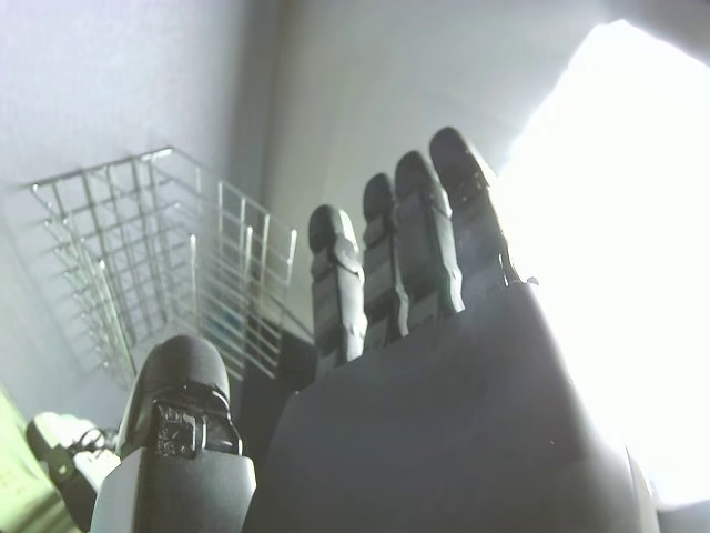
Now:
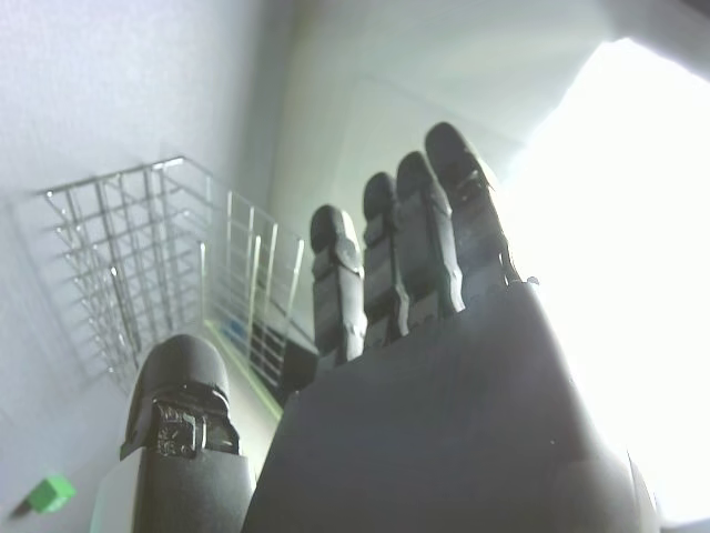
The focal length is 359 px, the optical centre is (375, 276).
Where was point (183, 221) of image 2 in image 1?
[174, 213]
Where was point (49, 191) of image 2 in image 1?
[35, 184]
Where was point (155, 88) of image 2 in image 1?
[141, 77]
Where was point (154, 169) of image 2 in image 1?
[143, 160]
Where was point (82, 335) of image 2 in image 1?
[75, 330]
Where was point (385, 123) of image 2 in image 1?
[378, 112]
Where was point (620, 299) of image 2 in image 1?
[616, 287]
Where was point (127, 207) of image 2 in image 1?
[115, 199]
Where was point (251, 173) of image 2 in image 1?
[243, 164]
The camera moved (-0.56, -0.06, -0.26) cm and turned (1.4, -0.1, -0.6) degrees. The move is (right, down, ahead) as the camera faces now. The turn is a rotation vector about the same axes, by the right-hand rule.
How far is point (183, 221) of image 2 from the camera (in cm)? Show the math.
Same point in image 1: (174, 213)
Lens distortion: small
Corrected for the turn = (174, 213) rotated by (-1.4, 0.1, 0.6) degrees = (176, 220)
Disparity in x = 176 - 183 = -7 px, too small to triangulate
Estimated depth ≈ 36.5 cm
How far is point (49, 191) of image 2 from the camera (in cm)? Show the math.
Same point in image 1: (35, 184)
Lens distortion: too large to triangulate
Estimated depth ≈ 25.0 cm
